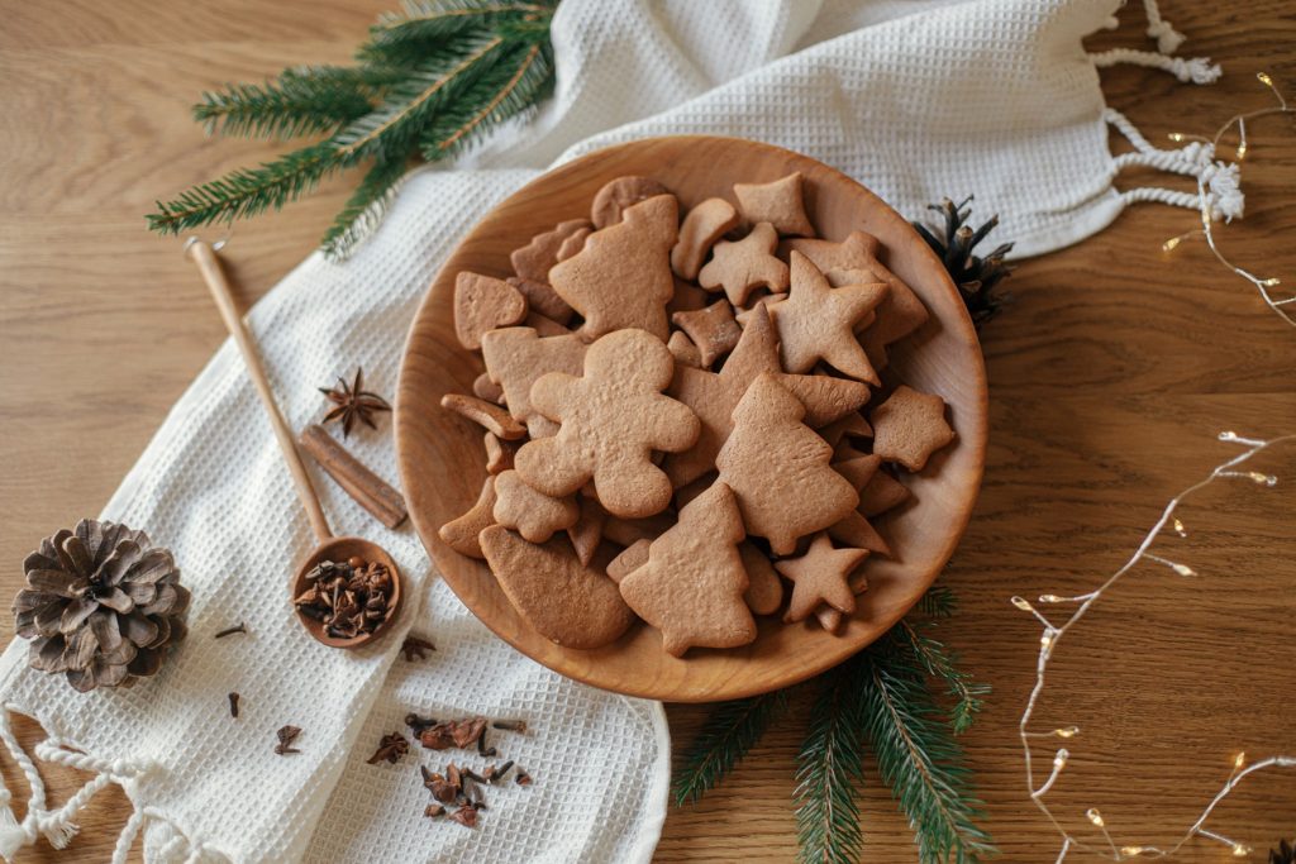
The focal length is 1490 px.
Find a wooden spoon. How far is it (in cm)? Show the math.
Position in the image: (294, 463)
Opposite edges: (194, 237), (372, 638)
Size in the image = √((372 − 194)² + (638 − 237)²) = 439 px
True size ≈ 23.6 cm
Depth = focal length × true size / size in the image = 1490 × 23.6 / 439 = 80.1 cm
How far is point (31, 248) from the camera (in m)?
0.850
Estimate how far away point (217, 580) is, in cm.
78.7
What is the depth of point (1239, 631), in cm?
78.8
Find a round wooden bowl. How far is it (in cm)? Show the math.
Position in the image: (914, 364)
Opposite edges: (400, 370), (981, 468)
Size in the image = √((981 − 400)² + (468 − 370)²) = 589 px
True size ≈ 29.0 cm
Depth = focal length × true size / size in the image = 1490 × 29.0 / 589 = 73.4 cm
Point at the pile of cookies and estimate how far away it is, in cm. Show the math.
Position in the image: (689, 419)
Opposite edges: (501, 586), (878, 248)
Size in the image = √((878 − 501)² + (586 − 248)²) = 506 px
True size ≈ 24.3 cm
Depth = focal length × true size / size in the image = 1490 × 24.3 / 506 = 71.6 cm
